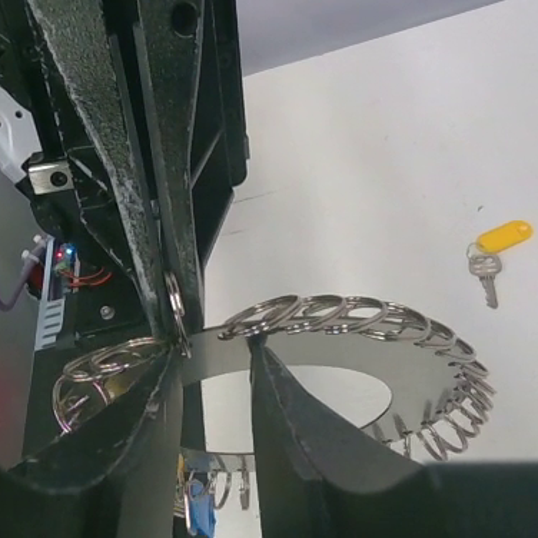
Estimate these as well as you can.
Prompt: find the forward offset of the yellow-tagged key from the fingertips along the approach axis
Response: 262 mm.

Prompt: Lateral offset direction of the yellow-tagged key relative to the TCP: left or right?
Response: Right.

